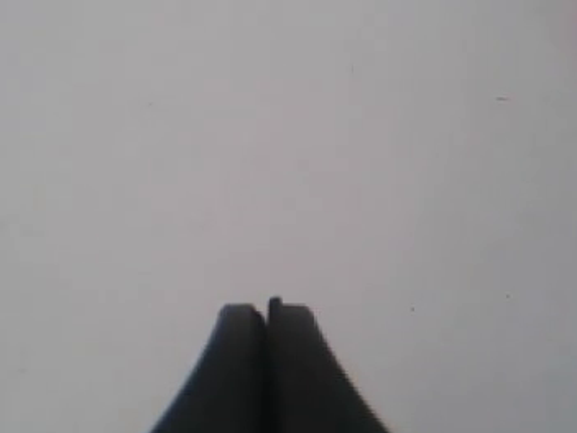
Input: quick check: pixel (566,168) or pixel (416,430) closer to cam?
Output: Pixel (416,430)
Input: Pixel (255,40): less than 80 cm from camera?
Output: Yes
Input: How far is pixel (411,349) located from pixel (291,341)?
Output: Around 16.7 cm
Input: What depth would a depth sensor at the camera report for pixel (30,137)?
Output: Around 31.3 cm
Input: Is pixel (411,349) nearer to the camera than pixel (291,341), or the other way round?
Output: Pixel (291,341)
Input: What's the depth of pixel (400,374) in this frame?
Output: Around 25.8 cm
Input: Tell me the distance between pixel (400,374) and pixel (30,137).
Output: Around 16.7 cm
